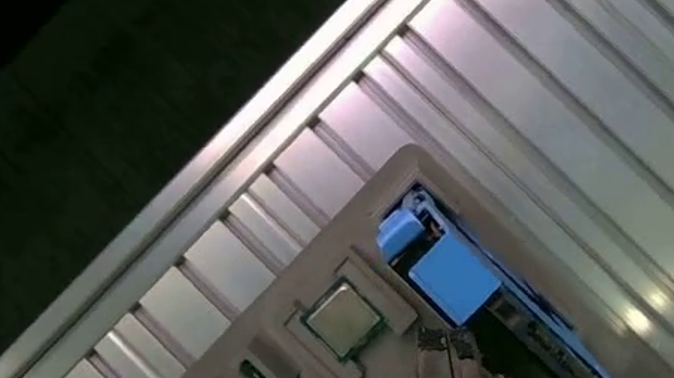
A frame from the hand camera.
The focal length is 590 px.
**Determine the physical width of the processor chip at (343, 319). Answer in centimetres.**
about 3.5 cm

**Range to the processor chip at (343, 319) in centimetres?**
about 33.9 cm

